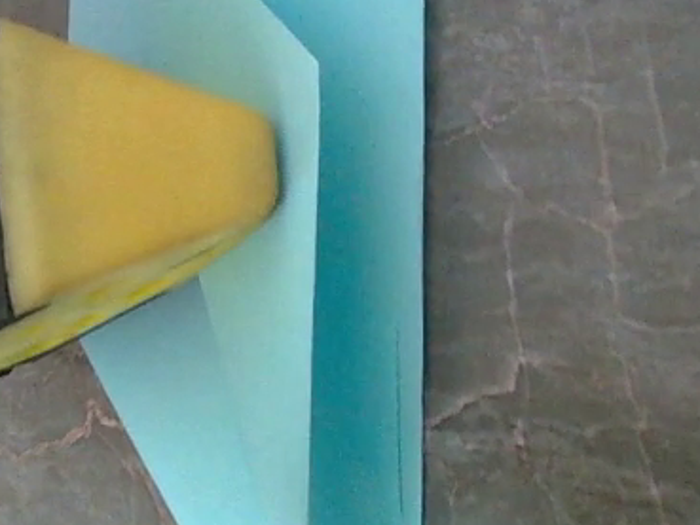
1. Depth reading at the spot at (116, 258)?
Options: 18.1 cm | 9.2 cm
9.2 cm
2. Depth of the spot at (209, 173) from the viewer?
Options: 1.1 cm | 2.3 cm | 10.0 cm | 4.7 cm
10.0 cm
3. Say the depth of the spot at (274, 40).
Options: 5.5 cm | 2.7 cm | 11.4 cm
11.4 cm
4. Is the separation between the spot at (310, 472) and the camera under 7 cm?
Options: No | Yes
No
